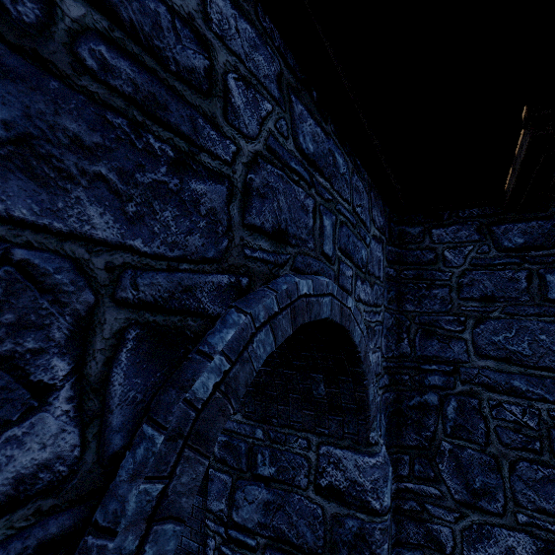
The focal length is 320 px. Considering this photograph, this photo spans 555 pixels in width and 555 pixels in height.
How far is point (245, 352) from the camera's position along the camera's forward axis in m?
1.46

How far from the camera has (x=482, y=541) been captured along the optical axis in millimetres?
3970

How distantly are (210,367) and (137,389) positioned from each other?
27 cm

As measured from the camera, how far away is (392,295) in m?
4.71

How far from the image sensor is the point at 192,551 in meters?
4.35

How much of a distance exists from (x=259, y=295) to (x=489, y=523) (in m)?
4.79

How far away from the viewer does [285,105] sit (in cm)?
202

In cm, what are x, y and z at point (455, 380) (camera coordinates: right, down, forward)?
(253, 145, 436)

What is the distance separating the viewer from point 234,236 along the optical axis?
155 centimetres

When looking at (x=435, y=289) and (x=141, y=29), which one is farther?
(x=435, y=289)

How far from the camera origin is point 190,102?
133 centimetres

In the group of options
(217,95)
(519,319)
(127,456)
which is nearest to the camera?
(127,456)

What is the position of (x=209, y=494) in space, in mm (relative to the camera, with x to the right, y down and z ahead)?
(-919, 2957, 4312)

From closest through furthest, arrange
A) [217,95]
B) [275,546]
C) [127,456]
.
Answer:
[127,456], [217,95], [275,546]

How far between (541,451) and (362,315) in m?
2.94

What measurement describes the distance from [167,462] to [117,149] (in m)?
1.05

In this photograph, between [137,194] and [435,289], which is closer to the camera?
[137,194]

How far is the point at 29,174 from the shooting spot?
2.76ft

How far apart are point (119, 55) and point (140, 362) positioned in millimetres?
1025

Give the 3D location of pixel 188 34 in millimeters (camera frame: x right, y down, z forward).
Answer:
(-364, -1002, 1325)

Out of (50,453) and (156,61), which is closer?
(50,453)

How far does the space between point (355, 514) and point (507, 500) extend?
86.7 inches

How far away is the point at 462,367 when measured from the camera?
4344mm
